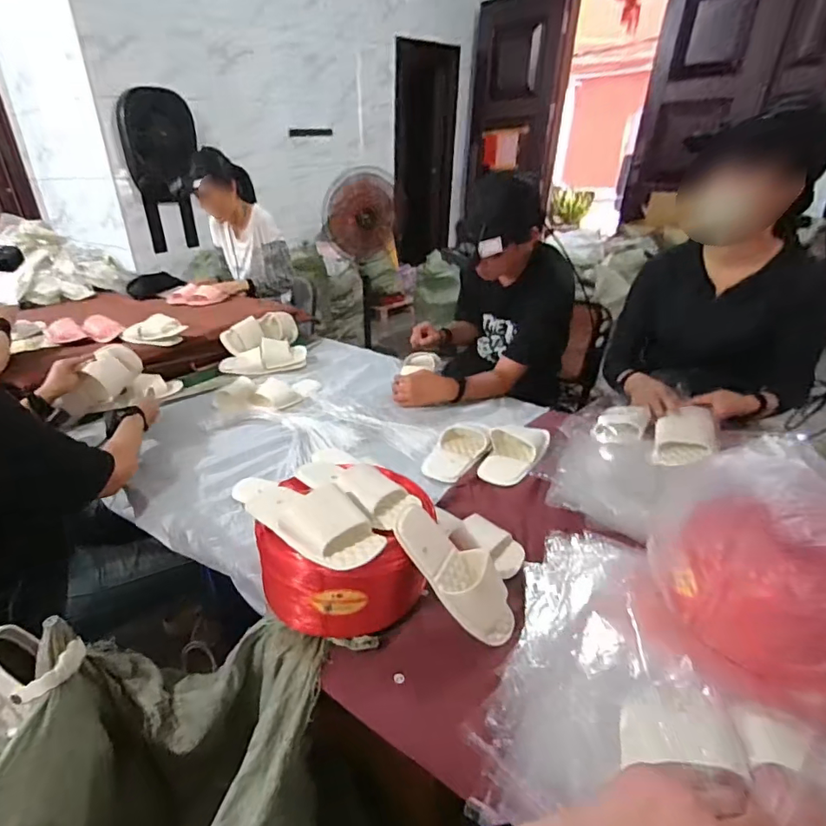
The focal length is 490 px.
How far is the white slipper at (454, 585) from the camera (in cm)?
67.0
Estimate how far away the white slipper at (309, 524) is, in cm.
69.6
